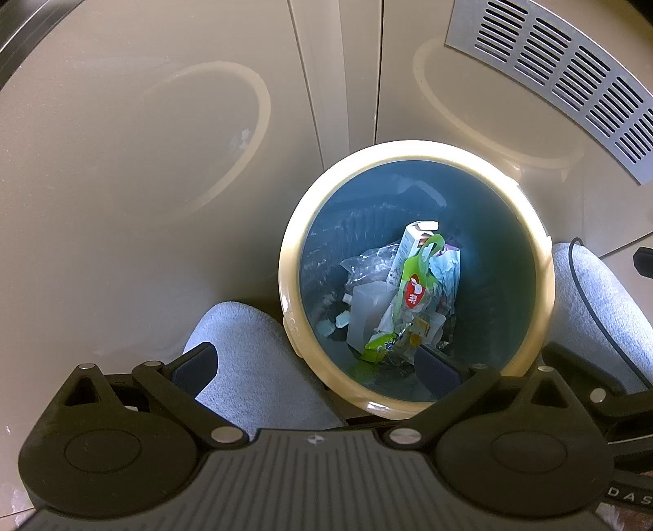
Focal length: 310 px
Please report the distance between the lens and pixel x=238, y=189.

Pixel x=238, y=189 sits about 0.278 m away.

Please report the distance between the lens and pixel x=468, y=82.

Pixel x=468, y=82 sits about 0.221 m away.

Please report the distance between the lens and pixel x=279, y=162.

Pixel x=279, y=162 sits about 0.313 m away.

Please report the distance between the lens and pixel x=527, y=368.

Pixel x=527, y=368 sits about 0.207 m away.

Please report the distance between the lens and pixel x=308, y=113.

Pixel x=308, y=113 sits about 0.300 m away.

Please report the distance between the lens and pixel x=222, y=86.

Pixel x=222, y=86 sits about 0.179 m away.

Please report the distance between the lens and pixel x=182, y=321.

Close to 0.319 m.

